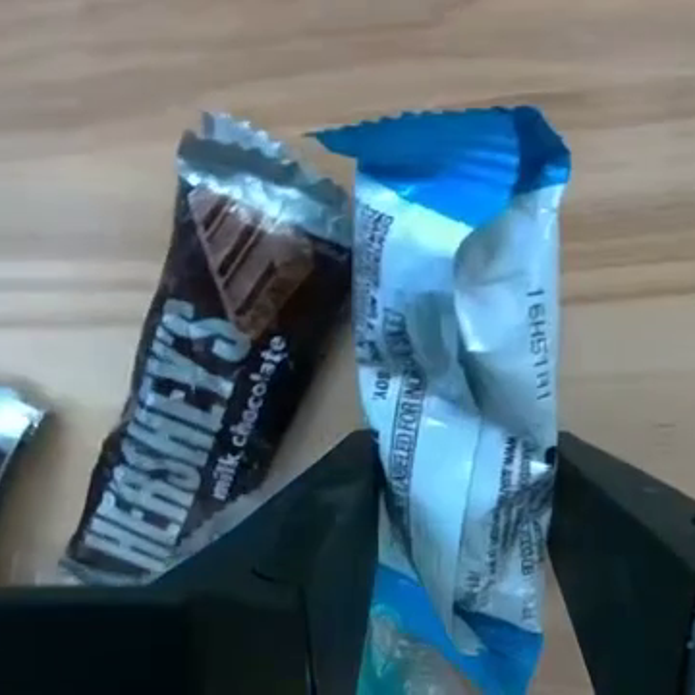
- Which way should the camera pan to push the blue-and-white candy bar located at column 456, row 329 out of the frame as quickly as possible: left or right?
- Left
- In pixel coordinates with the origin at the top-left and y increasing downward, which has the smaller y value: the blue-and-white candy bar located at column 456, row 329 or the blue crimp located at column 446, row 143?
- The blue crimp
